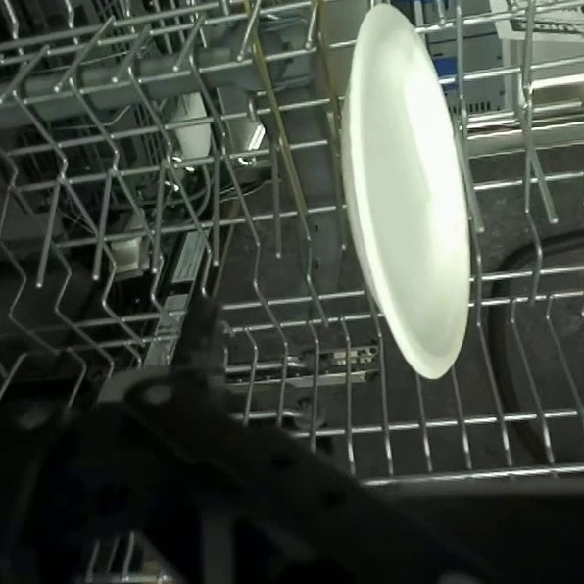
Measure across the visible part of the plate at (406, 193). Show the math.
Actual size ≈ 18.0 cm
Edge pixels: (383, 3), (427, 378)
Size in pixels = √((427 - 383)² + (378 - 3)²) = 378 px
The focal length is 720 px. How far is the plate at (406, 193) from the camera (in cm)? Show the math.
Depth = focal length × actual size / size in pixels = 720 × 18.0 / 378 = 34.3 cm
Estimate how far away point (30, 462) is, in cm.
9.8
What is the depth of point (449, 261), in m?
0.40
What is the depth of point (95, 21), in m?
0.44
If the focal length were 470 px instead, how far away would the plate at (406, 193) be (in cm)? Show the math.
Depth = focal length × actual size / size in pixels = 470 × 18.0 / 378 = 22.4 cm
